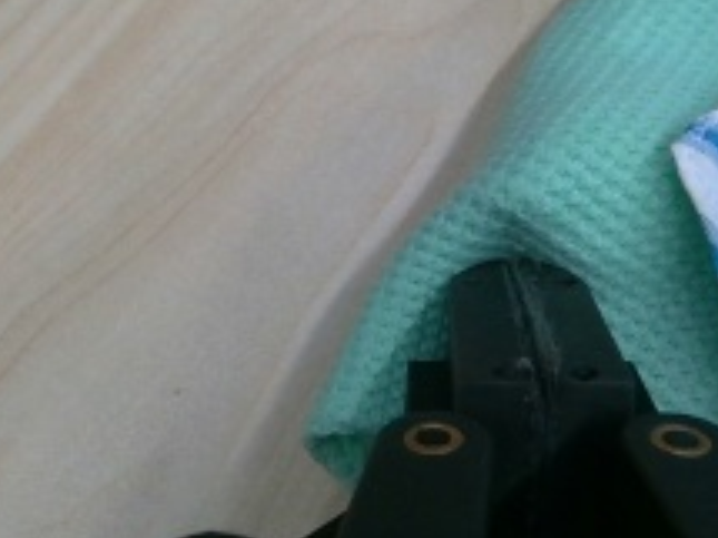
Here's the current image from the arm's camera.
The distance from the camera to the point at (255, 419) comes out to 116 millimeters.
Depth comparison of the point at (699, 509) and the point at (679, 315): the farther is the point at (679, 315).
Looking through the camera, the point at (45, 128) is about 135 millimeters away.
